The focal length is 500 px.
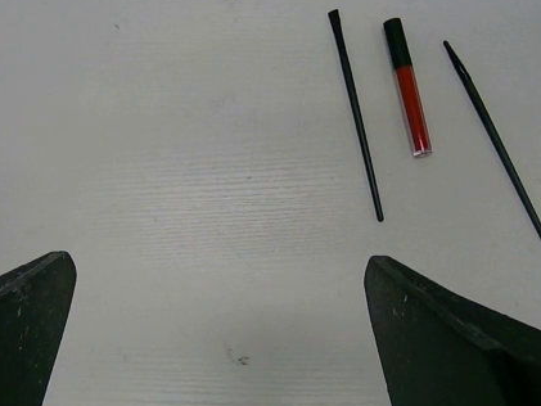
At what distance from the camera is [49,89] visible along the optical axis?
0.375 meters

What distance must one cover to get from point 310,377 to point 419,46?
25.3 cm

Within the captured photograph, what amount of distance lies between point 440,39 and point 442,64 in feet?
0.066

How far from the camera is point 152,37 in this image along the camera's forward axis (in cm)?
38.1

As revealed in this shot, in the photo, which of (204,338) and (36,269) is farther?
(204,338)

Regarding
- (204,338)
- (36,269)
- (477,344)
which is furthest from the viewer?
(204,338)

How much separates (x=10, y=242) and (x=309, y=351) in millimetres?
232

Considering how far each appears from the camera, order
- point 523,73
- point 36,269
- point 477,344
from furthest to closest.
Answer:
point 523,73 → point 36,269 → point 477,344

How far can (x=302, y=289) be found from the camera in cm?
35.7

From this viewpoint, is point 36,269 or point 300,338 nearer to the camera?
point 36,269

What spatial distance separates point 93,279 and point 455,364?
31.2 centimetres

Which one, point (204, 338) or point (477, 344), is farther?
point (204, 338)

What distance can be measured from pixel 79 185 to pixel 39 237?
48 millimetres

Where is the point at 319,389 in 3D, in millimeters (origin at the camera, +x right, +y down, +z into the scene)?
(33, 129, 348)

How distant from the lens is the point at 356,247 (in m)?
0.361

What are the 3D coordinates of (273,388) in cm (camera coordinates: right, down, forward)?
(0.2, 12.9, 34.8)

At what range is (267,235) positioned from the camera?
1.187 feet

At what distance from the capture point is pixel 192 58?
379 millimetres

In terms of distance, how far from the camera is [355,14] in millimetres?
384

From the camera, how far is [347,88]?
0.374m

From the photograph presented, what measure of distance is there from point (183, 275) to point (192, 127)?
109 millimetres

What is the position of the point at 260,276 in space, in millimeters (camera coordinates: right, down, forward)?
(-8, 53, 358)

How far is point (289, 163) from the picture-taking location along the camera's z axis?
1.209 ft
